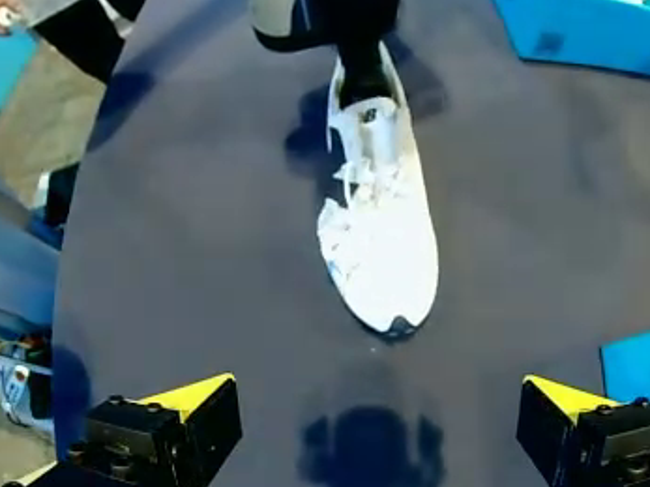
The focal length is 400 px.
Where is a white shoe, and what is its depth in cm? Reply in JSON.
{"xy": [377, 236], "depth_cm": 33.1}
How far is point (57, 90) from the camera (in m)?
1.491
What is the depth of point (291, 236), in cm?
40.8
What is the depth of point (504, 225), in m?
0.418
